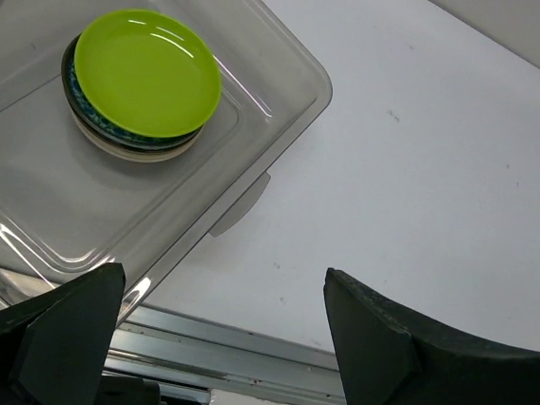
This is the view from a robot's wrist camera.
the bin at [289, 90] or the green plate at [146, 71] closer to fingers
the green plate
